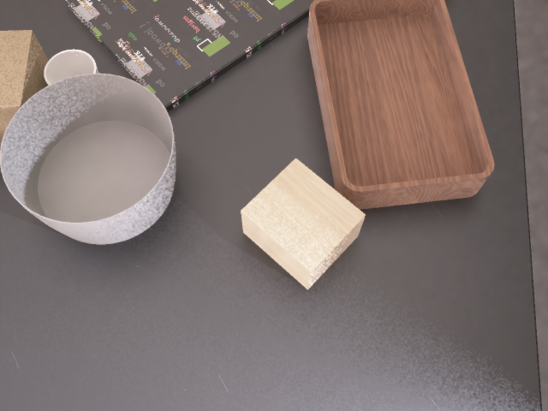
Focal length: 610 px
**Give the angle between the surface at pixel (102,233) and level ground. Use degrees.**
83 degrees

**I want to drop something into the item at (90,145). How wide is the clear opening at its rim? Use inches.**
5 inches

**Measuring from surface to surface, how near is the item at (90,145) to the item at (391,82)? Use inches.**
5 inches

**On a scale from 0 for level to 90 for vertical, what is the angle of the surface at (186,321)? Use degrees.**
0 degrees

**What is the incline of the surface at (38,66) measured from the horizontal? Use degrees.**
90 degrees

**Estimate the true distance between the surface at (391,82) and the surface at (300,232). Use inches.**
8 inches

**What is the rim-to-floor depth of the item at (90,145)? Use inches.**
2 inches

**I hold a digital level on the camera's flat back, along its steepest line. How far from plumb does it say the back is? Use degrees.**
66 degrees

